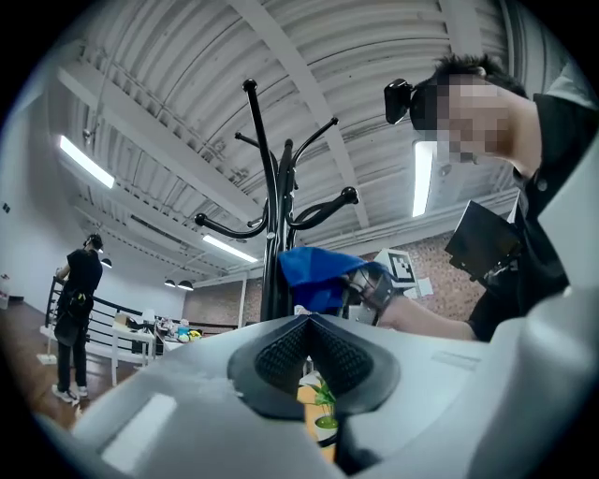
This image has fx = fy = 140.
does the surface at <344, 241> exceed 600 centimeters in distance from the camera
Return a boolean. false
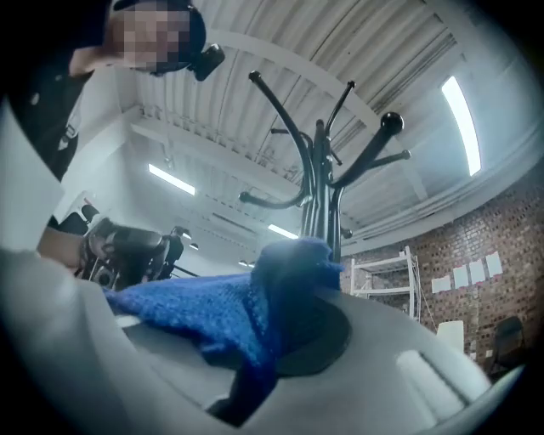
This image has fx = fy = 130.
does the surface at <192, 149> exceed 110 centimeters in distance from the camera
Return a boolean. true
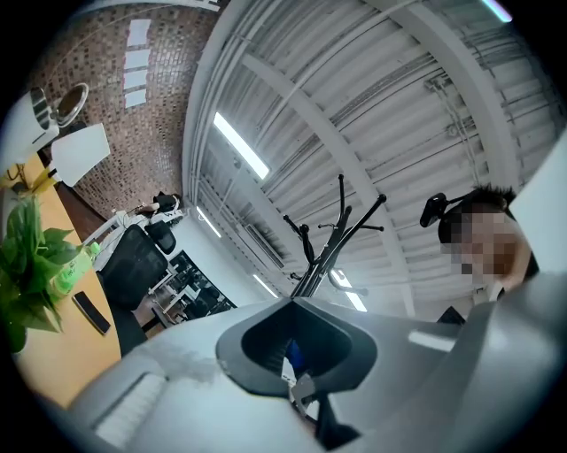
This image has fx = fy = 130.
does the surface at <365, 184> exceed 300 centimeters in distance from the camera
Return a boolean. false
